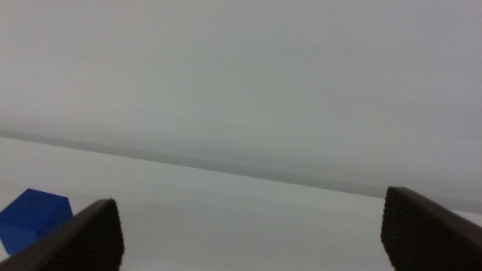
Question: Estimate the left/right move needed to align the gripper with the blue cube.
Options: left by 21.9 centimetres | right by 21.9 centimetres
Answer: left by 21.9 centimetres

Question: What is the depth gap between the gripper fingertips and the blue cube, along the approach direction only?
Options: 20.9 centimetres | 8.8 centimetres | 13.6 centimetres
Answer: 20.9 centimetres

